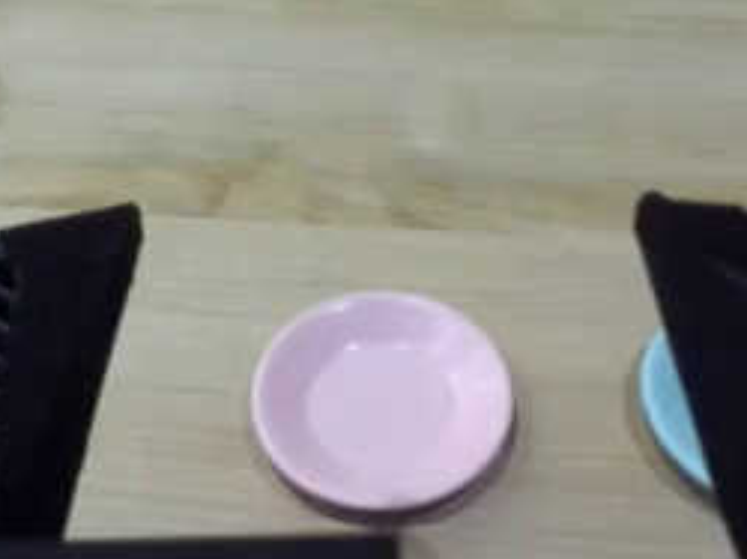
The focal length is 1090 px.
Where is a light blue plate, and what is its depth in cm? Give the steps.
Position in the image: (655, 411)
Edge pixels: (648, 346), (687, 478)
Size in the image = sqrt((687 - 648)^2 + (478 - 346)^2) = 138 px
Physical size ≈ 4.3 cm
Depth = focal length * physical size / size in the image = 1090 * 4.3 / 138 = 34.0 cm
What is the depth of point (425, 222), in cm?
40.4
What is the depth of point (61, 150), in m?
0.436
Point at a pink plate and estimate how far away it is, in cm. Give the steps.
Position in the image: (383, 387)
Edge pixels: (252, 402), (512, 402)
Size in the image = 512 - 252 = 260 px
Physical size ≈ 7.8 cm
Depth = focal length * physical size / size in the image = 1090 * 7.8 / 260 = 32.7 cm
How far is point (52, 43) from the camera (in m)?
0.492
